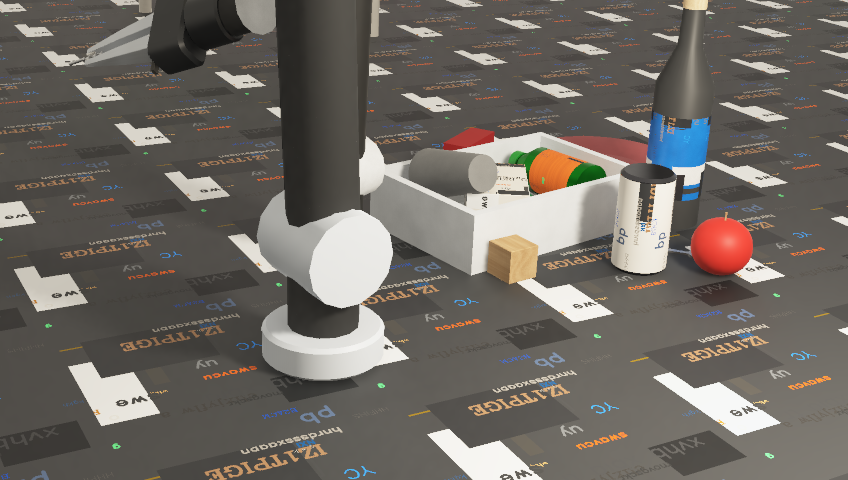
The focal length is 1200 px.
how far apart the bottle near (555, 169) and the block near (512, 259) About 0.7 ft.
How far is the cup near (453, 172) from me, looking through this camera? About 4.8 ft.
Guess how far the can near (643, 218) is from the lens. About 4.6 ft.
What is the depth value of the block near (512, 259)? About 4.5 ft.
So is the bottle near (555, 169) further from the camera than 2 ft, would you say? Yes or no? Yes.
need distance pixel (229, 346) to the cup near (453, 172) About 1.3 ft.
